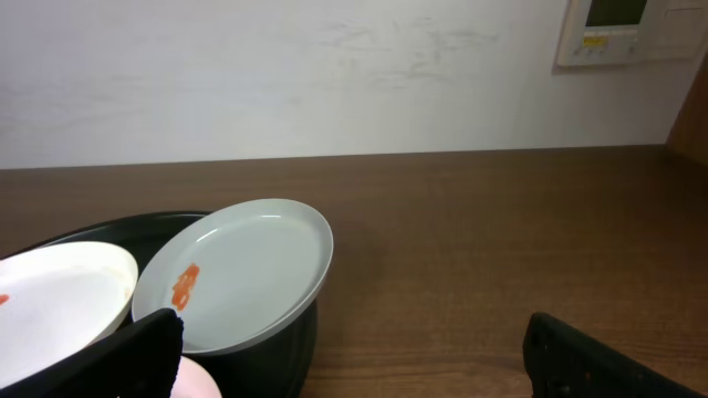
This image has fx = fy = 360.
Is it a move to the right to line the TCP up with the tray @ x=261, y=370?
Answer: No.
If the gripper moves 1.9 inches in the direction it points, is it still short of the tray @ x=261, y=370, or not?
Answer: Yes.
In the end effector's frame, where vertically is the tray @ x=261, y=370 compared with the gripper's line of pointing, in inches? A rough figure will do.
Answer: For the arm to point straight at the tray @ x=261, y=370, its up/down shift in the gripper's own frame is 6 inches down.
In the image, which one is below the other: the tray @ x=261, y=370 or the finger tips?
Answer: In the image, the tray @ x=261, y=370 is below the finger tips.
